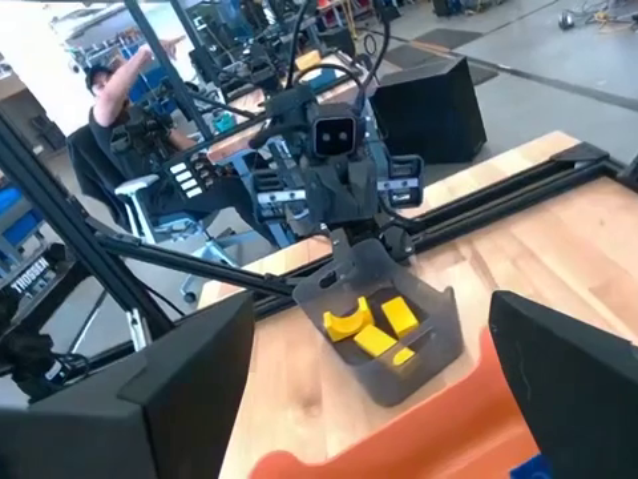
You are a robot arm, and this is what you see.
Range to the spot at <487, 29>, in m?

4.857 m

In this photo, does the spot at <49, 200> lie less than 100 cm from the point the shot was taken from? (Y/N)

Y

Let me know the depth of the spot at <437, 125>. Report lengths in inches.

97.4 in

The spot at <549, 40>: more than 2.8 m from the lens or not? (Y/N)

Y

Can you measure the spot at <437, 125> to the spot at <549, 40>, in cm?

217.2 cm

